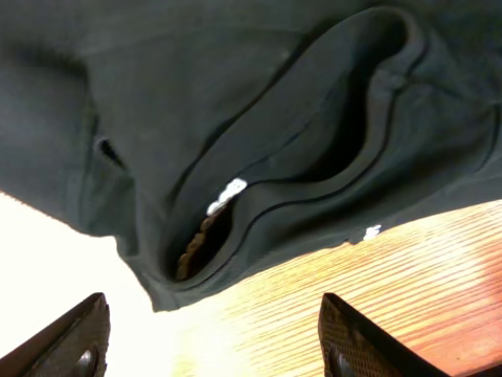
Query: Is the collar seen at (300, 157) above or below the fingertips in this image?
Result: above
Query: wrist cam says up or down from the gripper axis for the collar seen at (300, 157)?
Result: up
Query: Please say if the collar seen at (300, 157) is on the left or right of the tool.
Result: right
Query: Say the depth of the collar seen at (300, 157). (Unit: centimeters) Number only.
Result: 16.8
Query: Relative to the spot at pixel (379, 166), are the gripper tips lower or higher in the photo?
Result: lower
